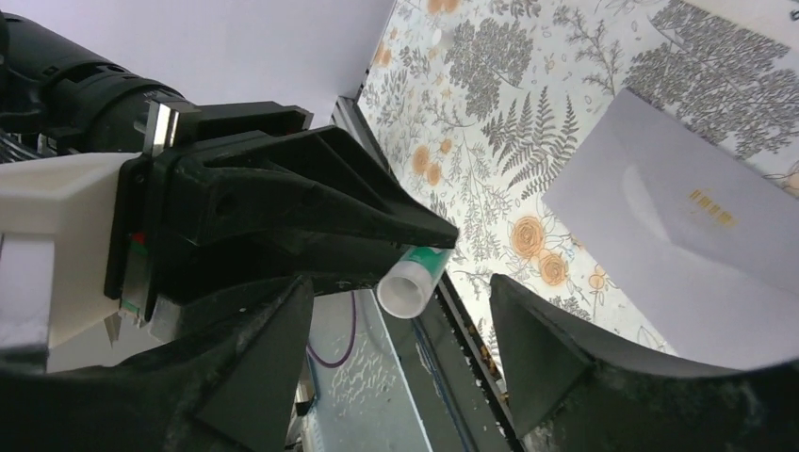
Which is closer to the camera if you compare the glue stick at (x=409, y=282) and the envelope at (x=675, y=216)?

glue stick

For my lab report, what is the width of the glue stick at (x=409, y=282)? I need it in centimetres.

1.8

